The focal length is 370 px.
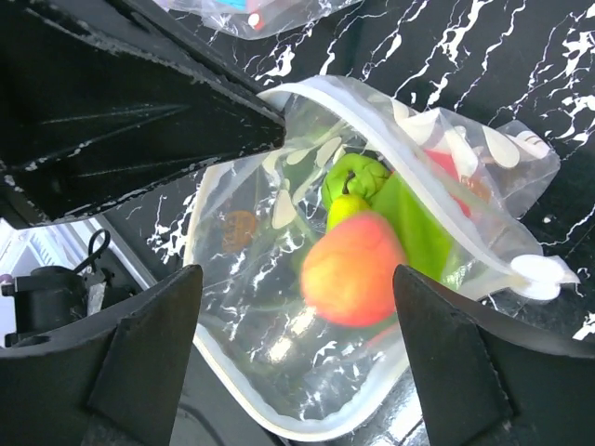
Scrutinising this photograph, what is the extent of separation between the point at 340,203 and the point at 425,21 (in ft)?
0.770

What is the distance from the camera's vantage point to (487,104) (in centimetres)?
33.2

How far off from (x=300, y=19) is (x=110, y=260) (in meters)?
0.399

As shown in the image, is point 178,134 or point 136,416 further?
point 178,134

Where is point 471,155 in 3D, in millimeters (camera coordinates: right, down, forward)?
(83, -35, 176)

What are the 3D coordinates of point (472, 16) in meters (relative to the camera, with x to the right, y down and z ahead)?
(0.166, -0.204, 0.348)

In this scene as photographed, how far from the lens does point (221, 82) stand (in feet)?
0.346

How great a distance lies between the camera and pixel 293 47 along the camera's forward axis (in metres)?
0.430

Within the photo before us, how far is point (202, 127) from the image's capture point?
11.3 cm

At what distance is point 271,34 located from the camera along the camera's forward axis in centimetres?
44.4

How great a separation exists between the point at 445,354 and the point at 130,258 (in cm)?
47.7

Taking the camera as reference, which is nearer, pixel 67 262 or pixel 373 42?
pixel 373 42

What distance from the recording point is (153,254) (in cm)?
47.8

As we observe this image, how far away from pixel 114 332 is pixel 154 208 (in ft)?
1.437

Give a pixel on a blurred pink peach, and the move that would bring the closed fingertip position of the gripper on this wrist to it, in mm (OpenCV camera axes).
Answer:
(353,269), offset (33, 6, 66)

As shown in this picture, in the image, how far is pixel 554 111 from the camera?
30.9 centimetres

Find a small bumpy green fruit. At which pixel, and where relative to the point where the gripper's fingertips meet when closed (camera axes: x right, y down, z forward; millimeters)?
(353, 175), offset (42, -59, 131)

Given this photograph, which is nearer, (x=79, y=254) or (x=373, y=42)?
(x=373, y=42)

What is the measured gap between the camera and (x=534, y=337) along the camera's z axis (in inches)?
2.94
